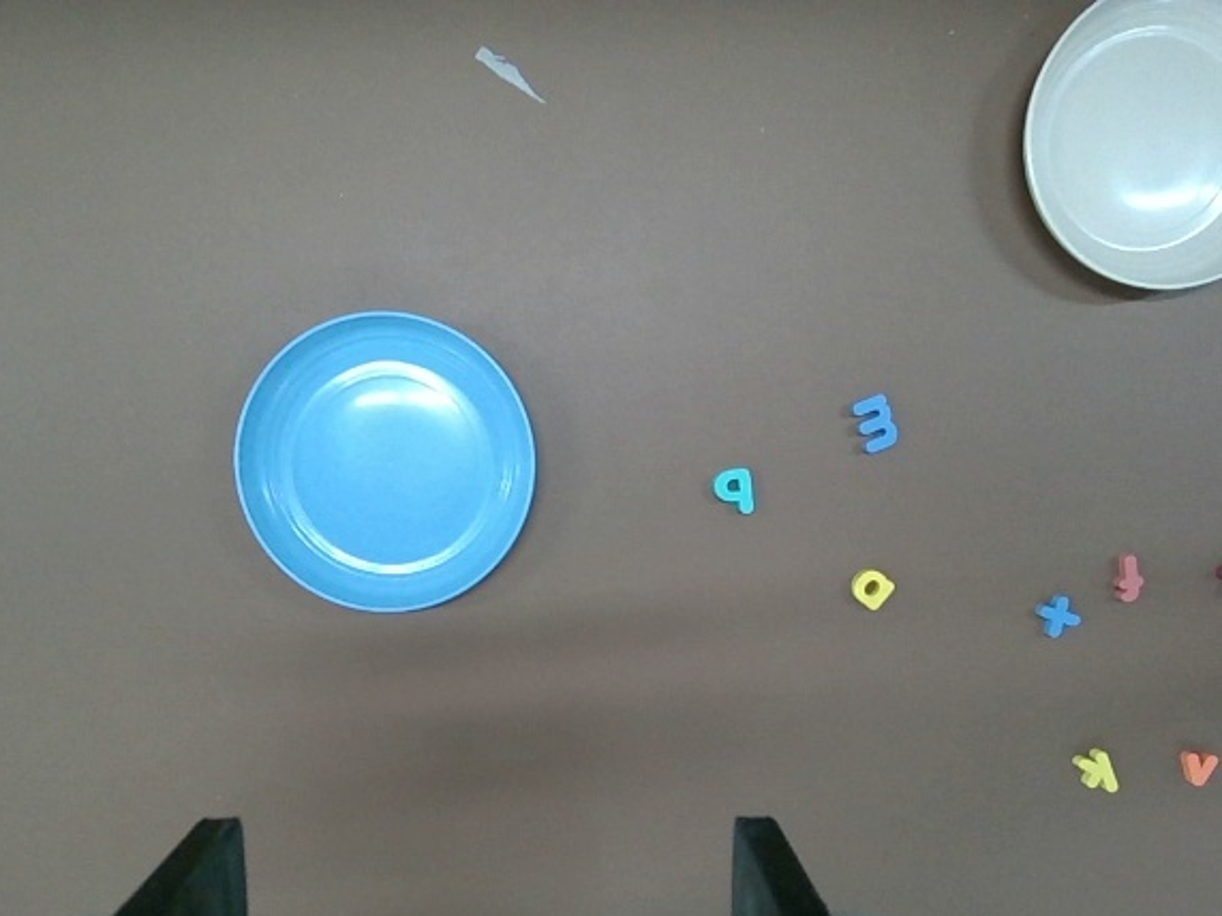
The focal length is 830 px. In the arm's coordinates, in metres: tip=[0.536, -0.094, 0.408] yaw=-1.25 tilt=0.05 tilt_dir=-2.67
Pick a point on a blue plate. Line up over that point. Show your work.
Blue plate: pixel (382, 450)
Going straight down, the gripper lands at: (524, 531)
Offset right in the image ≈ -0.095 m
Offset up in the image ≈ 0.058 m
Image right, in the arm's axes = (cos(yaw), sin(yaw)) = (cos(-1.25), sin(-1.25)) = (0.315, -0.949)
Image up, in the arm's axes = (-sin(yaw), cos(yaw)) = (0.949, 0.315)
Move = offset right × image right + offset up × image up = -0.095 × (0.315, -0.949) + 0.058 × (0.949, 0.315) = (0.025, 0.108) m
Goal = tip + move = (0.536, -0.094) + (0.025, 0.108) = (0.561, 0.014) m
Length of the move = √(0.025² + 0.108²) = 0.111 m
Lined up before moving (within 0.02 m)? 0.111 ≥ 0.02, so no
